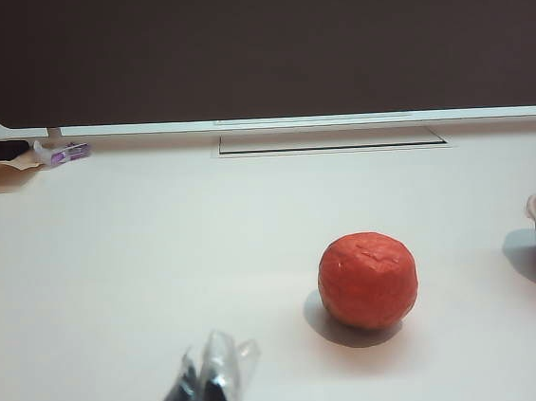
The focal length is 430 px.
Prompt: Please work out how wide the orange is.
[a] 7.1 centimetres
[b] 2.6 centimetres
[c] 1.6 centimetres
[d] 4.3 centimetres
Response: a

